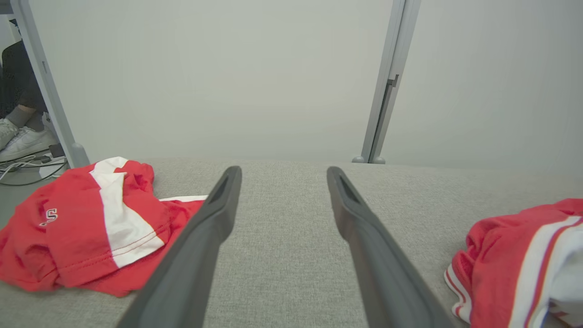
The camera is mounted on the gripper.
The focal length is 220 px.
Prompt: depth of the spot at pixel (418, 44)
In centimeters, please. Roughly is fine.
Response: 58 cm

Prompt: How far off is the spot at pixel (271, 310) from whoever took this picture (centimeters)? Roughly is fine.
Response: 18 cm

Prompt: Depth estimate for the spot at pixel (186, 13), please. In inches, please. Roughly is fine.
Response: 22 in

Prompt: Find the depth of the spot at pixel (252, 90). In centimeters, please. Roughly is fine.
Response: 65 cm

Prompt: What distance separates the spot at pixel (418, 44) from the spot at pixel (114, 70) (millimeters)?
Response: 851 mm

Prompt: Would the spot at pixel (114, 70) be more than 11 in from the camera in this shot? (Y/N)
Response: Y

